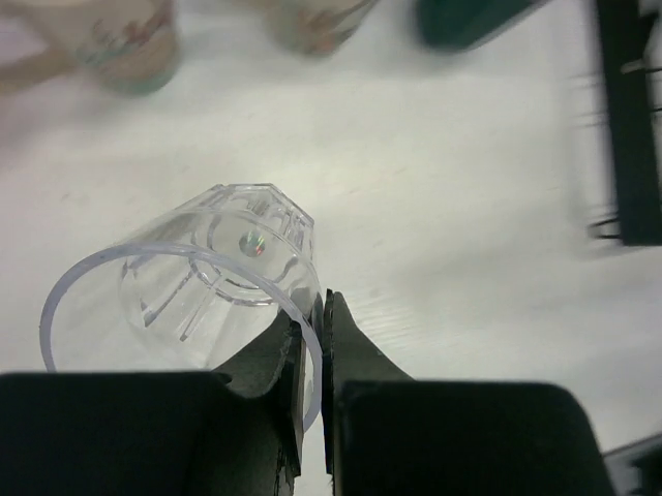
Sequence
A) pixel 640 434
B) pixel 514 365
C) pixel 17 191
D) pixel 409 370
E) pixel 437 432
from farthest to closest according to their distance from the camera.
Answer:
pixel 640 434, pixel 514 365, pixel 409 370, pixel 17 191, pixel 437 432

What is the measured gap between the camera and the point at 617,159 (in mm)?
384

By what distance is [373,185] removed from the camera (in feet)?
1.141

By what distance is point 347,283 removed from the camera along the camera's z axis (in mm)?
343

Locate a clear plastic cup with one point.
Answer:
[198, 273]

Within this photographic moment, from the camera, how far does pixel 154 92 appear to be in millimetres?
301

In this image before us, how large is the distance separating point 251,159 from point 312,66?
0.094 m

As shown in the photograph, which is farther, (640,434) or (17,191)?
(640,434)

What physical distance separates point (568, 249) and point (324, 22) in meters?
0.315

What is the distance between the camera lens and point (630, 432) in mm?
424

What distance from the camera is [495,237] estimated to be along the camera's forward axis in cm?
37.9

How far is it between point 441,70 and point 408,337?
24.2 cm

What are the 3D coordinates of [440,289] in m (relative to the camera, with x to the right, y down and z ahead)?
(0.093, 0.035, 0.365)

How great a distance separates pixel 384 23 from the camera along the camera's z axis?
0.348 metres

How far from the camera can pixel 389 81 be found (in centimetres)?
35.0

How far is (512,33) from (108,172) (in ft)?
1.237

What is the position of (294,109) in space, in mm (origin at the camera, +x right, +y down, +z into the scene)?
(-36, -117, 330)

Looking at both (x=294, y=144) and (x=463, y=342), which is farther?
(x=463, y=342)
